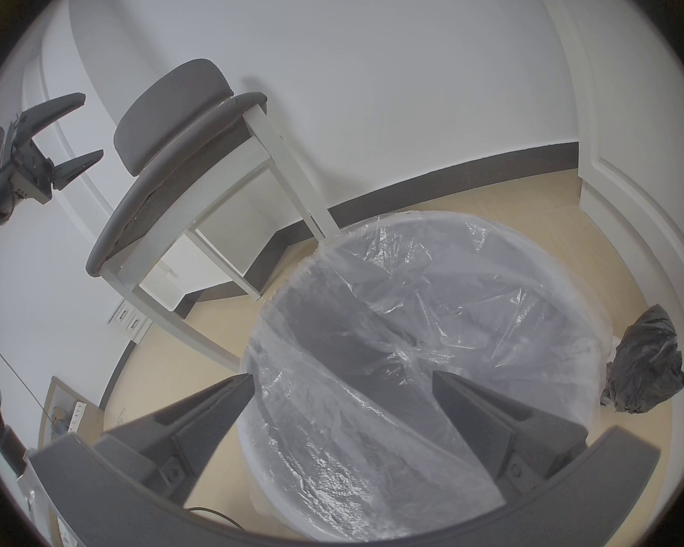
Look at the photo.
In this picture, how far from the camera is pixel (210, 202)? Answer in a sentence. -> The camera is 231 millimetres from pixel (210, 202).
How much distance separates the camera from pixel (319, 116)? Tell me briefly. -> 505 millimetres from the camera.
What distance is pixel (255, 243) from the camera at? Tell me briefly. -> Looks like 774 millimetres.
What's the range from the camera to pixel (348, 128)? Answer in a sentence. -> It's about 518 millimetres away.
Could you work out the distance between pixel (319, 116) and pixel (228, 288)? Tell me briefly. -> ~774 millimetres
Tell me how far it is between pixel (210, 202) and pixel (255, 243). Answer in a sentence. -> I'd say 573 millimetres.
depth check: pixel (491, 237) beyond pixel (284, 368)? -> no
